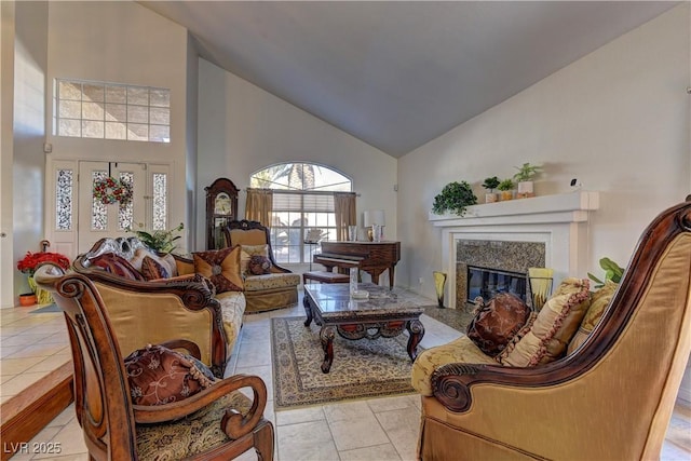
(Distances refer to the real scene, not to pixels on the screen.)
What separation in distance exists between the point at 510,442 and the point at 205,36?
612cm

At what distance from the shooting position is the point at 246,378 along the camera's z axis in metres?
1.12

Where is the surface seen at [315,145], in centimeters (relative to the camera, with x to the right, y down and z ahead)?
(-62, -178, 639)

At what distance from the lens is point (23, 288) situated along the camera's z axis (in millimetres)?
4059

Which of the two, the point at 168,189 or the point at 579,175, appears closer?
the point at 579,175

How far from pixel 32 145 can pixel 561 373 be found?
6.20 metres

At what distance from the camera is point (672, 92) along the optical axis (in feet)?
7.01

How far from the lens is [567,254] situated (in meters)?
2.75

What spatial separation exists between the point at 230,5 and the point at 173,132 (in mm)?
2061

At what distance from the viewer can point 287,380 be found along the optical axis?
7.79ft

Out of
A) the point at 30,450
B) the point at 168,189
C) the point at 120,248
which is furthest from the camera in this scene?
the point at 168,189

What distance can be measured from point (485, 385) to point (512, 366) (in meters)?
0.17

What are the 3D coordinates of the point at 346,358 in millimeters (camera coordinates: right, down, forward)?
(5, 1159, 2766)

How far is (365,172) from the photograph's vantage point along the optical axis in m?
6.63

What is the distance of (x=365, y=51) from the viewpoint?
355cm

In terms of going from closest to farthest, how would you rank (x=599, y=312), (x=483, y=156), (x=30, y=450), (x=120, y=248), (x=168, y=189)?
(x=599, y=312)
(x=30, y=450)
(x=120, y=248)
(x=483, y=156)
(x=168, y=189)

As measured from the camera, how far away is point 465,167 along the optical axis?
4.38 meters

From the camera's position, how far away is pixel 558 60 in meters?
2.86

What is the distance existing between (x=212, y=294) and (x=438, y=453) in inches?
72.1

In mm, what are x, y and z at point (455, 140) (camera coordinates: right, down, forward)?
(1650, -1349, 4617)

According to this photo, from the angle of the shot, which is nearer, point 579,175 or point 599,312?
point 599,312

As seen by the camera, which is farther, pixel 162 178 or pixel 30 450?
pixel 162 178

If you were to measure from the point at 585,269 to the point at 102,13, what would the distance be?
7.15 metres
